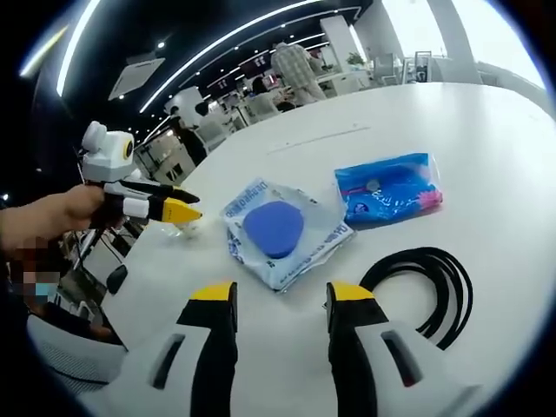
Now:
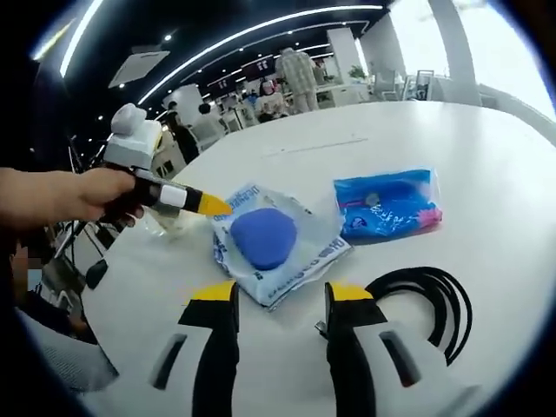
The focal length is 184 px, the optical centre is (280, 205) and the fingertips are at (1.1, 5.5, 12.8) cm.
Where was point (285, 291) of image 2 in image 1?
[295, 275]
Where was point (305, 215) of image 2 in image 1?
[310, 205]
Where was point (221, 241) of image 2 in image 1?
[235, 236]
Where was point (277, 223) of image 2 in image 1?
[285, 214]
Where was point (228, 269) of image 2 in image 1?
[243, 260]
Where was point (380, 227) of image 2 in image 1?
[382, 211]
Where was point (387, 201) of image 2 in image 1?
[388, 186]
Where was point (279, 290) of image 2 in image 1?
[289, 275]
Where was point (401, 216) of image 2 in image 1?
[402, 200]
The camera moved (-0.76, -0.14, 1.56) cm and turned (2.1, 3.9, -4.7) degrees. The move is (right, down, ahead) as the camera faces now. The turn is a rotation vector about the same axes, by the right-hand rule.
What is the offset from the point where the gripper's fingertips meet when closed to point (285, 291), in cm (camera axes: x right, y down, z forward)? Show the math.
Match in image 1: (295, 275)
Lens distortion: too large to triangulate
Estimated depth ≈ 14.7 cm
Right of the camera ≈ 0.4 cm
Down from the camera ≈ 7.5 cm
From the fingertips = (right, down, depth) − fingertips = (0.4, 7.5, 14.7) − (1.1, 5.5, 12.8) = (-0.7, 2.0, 1.9) cm
Between the fingers? no
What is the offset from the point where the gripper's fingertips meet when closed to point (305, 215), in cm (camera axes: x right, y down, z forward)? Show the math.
Match in image 1: (310, 205)
Lens distortion: small
With the camera's turn undone = (310, 205) rotated by (-2.1, -3.9, 4.7) degrees = (297, 214)
Shift in x = 297 − 305 = -8 px, too small to triangulate
Estimated depth ≈ 23.0 cm
Right of the camera = (x − centre x) × depth ÷ focal length = (305 − 280) × 23.0 ÷ 184 = 3.1 cm
Down from the camera = (y − centre y) × depth ÷ focal length = (215 − 205) × 23.0 ÷ 184 = 1.2 cm
From the fingertips = (right, down, depth) − fingertips = (3.1, 1.2, 23.0) − (1.1, 5.5, 12.8) = (2.0, -4.3, 10.2) cm
Between the fingers? no
